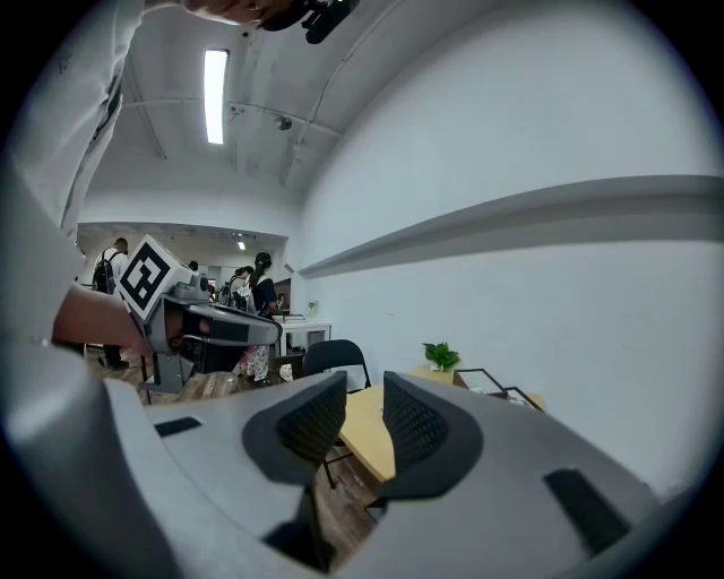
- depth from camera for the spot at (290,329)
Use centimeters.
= 178.7
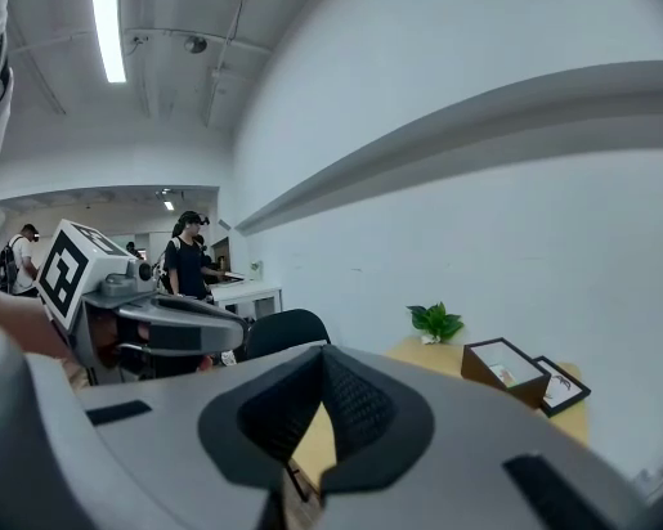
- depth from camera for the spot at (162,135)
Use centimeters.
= 207.5
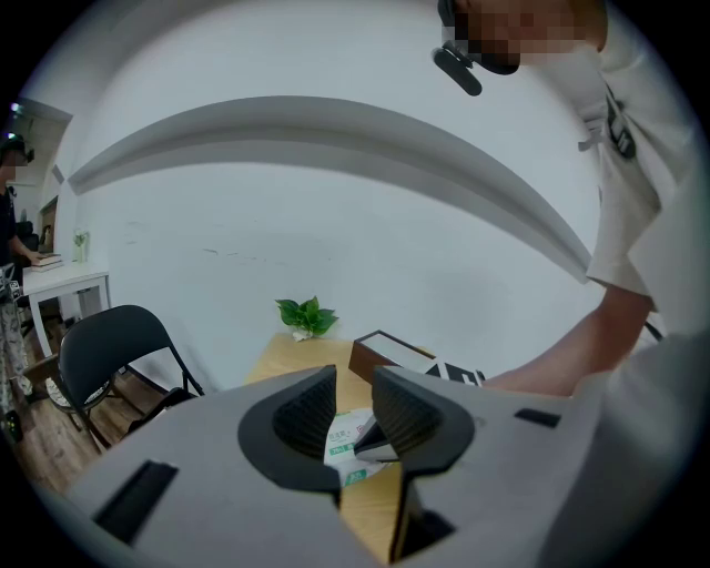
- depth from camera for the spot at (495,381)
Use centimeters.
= 16.6
